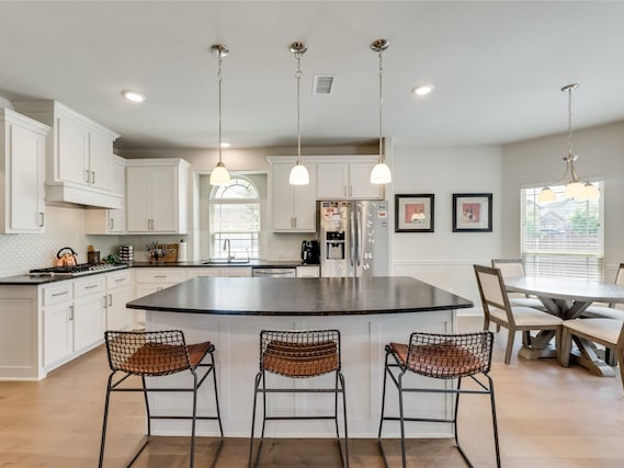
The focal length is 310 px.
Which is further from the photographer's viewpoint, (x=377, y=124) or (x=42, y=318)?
(x=377, y=124)

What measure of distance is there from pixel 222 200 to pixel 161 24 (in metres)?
3.15

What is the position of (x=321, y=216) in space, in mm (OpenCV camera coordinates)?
(123, -233, 4073)

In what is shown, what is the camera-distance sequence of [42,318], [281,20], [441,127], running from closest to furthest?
[281,20], [42,318], [441,127]

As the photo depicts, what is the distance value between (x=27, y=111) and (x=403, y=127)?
13.9ft

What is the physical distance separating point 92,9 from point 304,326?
235cm

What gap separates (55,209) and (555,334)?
583cm

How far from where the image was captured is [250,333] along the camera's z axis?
1.97m

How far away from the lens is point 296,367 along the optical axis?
5.30ft

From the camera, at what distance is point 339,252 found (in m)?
4.08

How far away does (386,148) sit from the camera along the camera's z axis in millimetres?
4528

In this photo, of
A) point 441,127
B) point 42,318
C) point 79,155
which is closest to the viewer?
point 42,318

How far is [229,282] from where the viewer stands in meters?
2.61

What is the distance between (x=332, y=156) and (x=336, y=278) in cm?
224

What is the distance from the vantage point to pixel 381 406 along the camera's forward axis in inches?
79.1

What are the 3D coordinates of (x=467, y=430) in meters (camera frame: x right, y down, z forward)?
(1.07, 1.35, 2.16)

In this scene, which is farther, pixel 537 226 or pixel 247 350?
pixel 537 226

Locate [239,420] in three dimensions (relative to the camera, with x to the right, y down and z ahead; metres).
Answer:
(-0.48, 1.23, 1.99)

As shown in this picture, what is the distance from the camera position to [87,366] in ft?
9.84

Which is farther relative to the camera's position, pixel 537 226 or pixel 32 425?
pixel 537 226

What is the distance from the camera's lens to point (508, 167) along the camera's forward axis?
4.91 metres

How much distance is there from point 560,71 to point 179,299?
3.58 m

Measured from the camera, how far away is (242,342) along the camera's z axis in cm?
197
